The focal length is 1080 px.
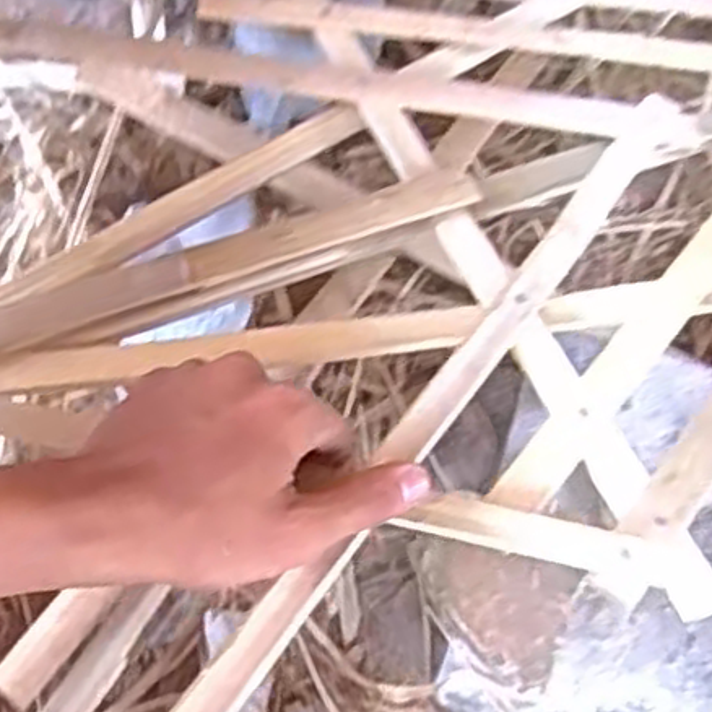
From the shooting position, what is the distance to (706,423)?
0.497 metres

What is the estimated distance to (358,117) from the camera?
0.611 metres

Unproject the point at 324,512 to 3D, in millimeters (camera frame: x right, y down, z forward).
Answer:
(-12, 59, 412)

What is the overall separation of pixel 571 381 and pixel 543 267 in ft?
0.217

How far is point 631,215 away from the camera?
697mm

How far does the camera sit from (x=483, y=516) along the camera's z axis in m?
0.454

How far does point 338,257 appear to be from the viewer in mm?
553

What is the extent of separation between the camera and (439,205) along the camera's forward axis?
560mm

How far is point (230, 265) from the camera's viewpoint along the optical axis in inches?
20.94

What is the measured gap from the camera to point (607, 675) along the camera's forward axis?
0.499 meters

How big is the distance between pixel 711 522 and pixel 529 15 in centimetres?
33.7

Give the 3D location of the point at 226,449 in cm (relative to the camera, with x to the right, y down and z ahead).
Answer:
(-4.9, 3.5, 40.9)

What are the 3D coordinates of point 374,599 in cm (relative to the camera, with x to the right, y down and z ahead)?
(1.0, 13.4, 59.9)

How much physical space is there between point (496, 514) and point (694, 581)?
0.285 feet

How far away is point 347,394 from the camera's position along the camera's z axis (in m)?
0.632

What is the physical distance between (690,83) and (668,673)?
404mm

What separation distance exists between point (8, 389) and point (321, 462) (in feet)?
0.504
